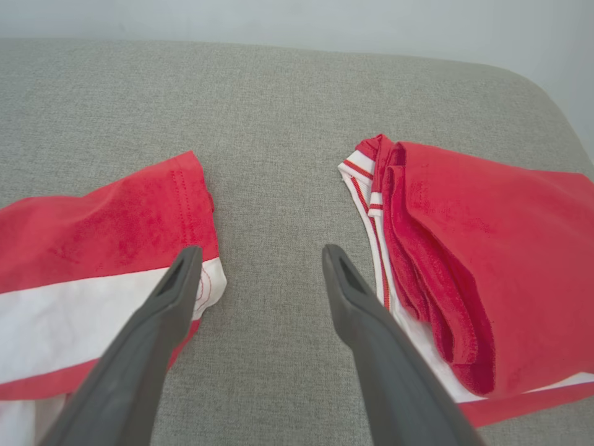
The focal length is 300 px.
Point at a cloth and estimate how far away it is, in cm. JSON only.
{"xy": [523, 298], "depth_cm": 15.6}
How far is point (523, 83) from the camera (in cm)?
32.0
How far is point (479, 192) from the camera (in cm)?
18.8
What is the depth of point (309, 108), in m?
0.260
